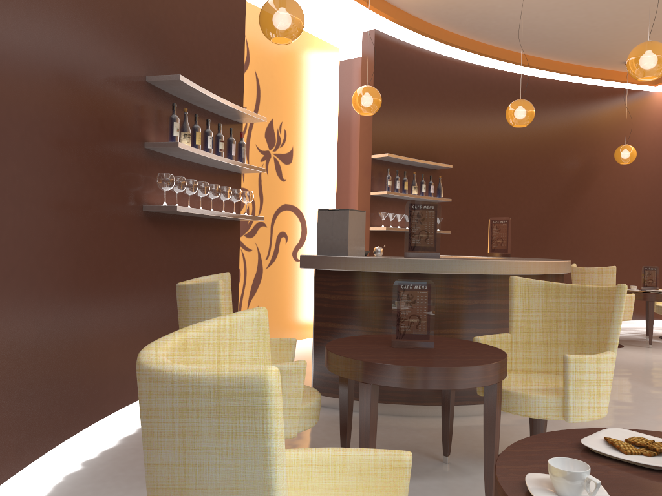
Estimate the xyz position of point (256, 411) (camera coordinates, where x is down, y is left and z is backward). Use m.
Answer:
(0.20, 0.09, -0.69)

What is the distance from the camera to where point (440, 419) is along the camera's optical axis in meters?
3.92

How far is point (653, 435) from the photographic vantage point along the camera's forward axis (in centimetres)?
154

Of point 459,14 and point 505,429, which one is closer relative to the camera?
point 505,429

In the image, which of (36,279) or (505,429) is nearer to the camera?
(36,279)

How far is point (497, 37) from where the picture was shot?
24.9 feet

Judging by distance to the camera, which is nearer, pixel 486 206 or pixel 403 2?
pixel 403 2

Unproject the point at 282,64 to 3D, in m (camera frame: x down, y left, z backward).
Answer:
(-2.15, 0.56, -6.71)

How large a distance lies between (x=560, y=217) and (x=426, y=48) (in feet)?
10.9

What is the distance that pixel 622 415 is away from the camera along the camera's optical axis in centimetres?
413

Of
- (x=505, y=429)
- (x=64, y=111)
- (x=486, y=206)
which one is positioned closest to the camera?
(x=64, y=111)

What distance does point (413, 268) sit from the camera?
12.8 ft

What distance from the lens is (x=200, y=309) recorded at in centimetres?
237

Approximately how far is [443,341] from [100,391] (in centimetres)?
202

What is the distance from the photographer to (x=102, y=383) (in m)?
3.41

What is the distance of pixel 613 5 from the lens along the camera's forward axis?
654 cm

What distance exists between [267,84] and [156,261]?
3.19 metres

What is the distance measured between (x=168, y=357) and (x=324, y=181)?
6492mm

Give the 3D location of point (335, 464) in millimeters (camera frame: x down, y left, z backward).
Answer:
(519, -12, -1371)

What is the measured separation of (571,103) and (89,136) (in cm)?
776

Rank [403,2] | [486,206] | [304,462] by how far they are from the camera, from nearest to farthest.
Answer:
[304,462] → [403,2] → [486,206]

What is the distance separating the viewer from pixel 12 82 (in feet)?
8.16

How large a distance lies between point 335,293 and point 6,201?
7.29 ft
